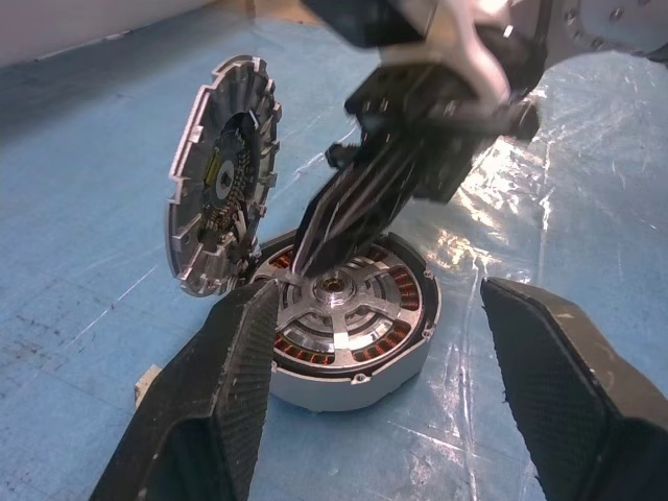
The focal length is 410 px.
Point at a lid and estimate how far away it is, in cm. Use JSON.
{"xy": [221, 171], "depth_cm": 14.6}
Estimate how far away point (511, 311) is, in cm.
8.7
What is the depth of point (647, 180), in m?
0.31
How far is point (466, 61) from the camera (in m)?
0.16
